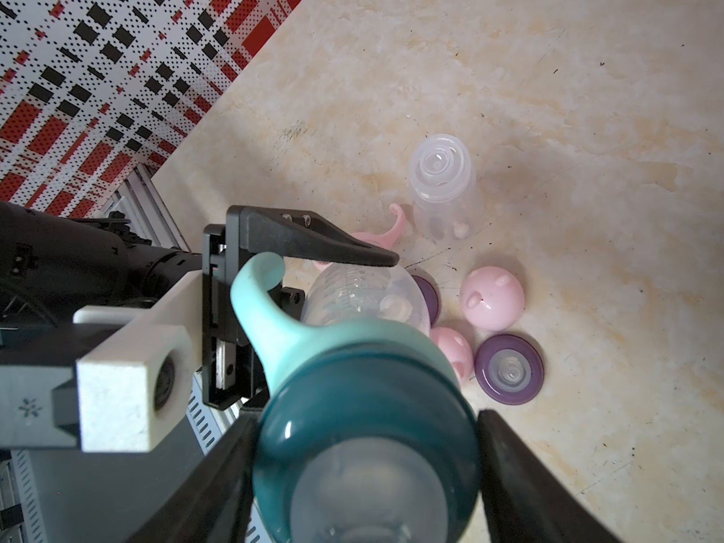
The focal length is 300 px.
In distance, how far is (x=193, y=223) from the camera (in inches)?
21.15

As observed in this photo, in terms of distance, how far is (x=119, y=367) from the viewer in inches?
3.82

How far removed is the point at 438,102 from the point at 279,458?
0.453 metres

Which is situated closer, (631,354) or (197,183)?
(631,354)

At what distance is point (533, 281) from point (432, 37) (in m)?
0.356

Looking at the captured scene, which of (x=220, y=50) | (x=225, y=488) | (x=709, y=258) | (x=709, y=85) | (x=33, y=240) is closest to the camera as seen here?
(x=225, y=488)

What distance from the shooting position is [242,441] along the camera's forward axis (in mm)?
76

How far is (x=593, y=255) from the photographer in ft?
1.078

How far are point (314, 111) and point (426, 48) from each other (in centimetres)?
19.0

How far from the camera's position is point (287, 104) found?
1.685 ft

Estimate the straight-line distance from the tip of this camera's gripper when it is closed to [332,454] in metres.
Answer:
0.026

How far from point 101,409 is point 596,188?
44.1 cm

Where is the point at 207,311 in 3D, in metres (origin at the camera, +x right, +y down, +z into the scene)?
(-0.088, 0.021, 0.175)

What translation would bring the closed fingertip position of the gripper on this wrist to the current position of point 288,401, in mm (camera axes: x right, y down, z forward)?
(-20, -18, -17)

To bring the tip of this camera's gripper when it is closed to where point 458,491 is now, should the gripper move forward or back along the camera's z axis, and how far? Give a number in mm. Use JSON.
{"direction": "back", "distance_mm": 20}

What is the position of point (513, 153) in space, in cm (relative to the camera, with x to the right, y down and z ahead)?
(18.8, -13.7, 37.5)

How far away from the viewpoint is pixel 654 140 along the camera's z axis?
32.8 cm

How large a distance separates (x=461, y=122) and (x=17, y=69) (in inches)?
24.20

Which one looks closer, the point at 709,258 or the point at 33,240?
the point at 33,240

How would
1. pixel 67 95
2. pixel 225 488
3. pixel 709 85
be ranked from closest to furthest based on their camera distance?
pixel 225 488 < pixel 709 85 < pixel 67 95

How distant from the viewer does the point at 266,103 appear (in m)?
0.530

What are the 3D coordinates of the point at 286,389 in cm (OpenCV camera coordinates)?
(-2.0, 2.9, 8.2)

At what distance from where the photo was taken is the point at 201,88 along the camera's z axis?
0.575 metres

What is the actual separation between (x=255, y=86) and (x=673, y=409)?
70.2 centimetres

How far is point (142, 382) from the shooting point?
98mm

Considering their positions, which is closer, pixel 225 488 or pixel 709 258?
pixel 225 488

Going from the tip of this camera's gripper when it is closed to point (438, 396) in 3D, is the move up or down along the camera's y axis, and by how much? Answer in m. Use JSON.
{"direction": "up", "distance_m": 0.019}
